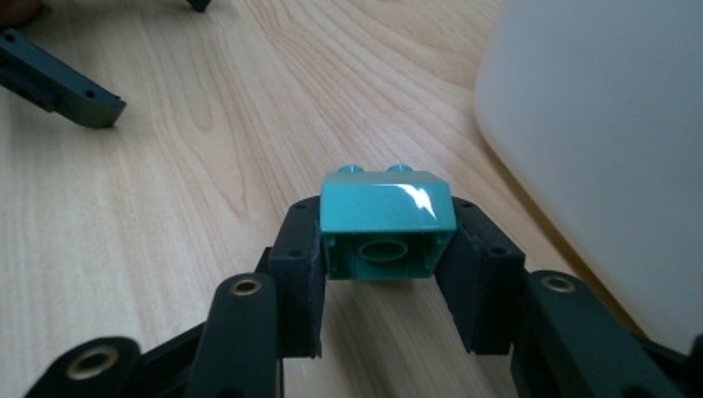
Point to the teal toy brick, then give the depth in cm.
(387, 223), 8.1 centimetres

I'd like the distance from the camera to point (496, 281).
7.1 centimetres

